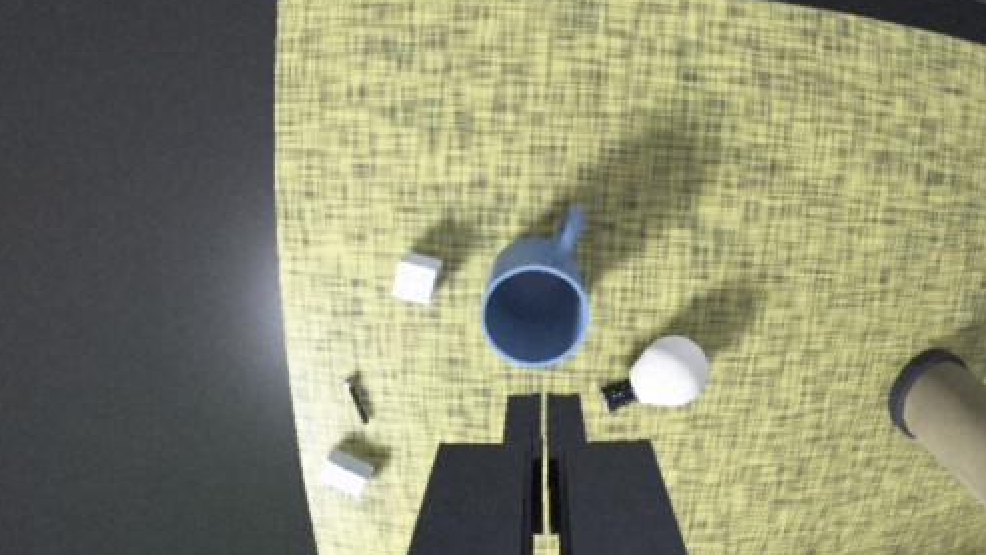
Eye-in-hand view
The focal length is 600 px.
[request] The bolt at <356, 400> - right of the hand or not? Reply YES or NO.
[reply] NO
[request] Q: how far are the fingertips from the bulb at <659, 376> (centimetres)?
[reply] 30.1 centimetres
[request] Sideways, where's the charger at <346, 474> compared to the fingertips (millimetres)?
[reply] Left: 167 millimetres
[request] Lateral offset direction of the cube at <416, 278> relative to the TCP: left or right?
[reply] Left
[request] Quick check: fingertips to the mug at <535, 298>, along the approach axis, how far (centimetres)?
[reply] 30.9 centimetres
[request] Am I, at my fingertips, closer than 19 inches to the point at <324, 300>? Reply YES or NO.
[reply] YES
